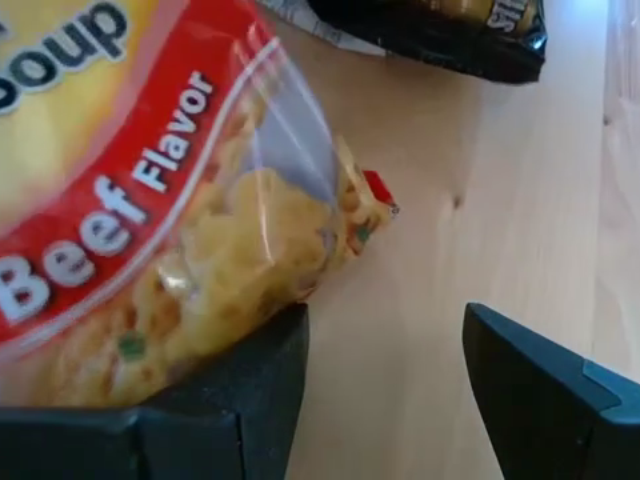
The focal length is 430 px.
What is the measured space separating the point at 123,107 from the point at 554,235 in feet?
0.411

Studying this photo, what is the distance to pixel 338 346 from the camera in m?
0.113

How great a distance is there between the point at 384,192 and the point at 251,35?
4.9 centimetres

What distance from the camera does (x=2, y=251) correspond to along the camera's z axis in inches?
2.57

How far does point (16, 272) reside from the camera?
0.216 ft

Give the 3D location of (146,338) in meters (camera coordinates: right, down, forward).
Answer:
(-0.029, 0.016, 0.074)

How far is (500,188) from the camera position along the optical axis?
13.8 cm

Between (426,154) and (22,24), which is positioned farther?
(426,154)

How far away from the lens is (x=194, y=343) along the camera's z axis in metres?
0.078

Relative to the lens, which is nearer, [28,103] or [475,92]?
[28,103]

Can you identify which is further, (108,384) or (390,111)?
(390,111)

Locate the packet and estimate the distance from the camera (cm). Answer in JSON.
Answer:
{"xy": [114, 228], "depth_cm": 7.2}

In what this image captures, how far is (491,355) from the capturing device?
8.6 cm

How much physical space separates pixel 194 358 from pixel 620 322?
4.87 inches

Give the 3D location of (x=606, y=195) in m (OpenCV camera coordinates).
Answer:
(0.099, -0.015, 0.143)

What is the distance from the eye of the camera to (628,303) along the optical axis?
12.8cm

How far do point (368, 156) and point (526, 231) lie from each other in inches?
2.17

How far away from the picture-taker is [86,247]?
0.230ft
